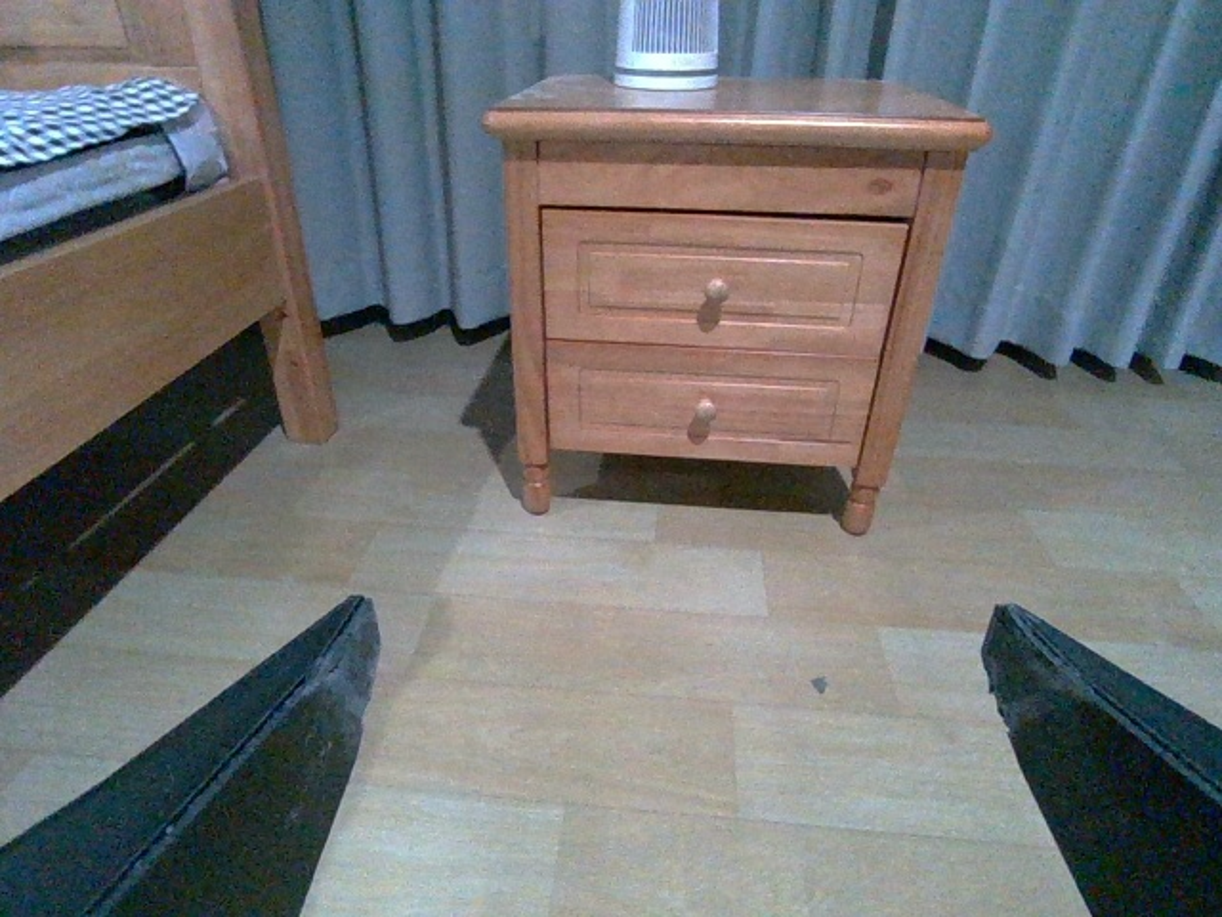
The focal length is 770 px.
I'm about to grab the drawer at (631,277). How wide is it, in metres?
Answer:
Somewhere near 0.130 m.
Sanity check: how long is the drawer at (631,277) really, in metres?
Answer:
Maybe 0.347 m.
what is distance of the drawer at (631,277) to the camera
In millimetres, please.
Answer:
I'd say 771 mm.
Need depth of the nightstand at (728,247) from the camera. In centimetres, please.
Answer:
Maybe 74.8 cm.
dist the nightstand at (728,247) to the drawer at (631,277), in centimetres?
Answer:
approx 10.1 cm
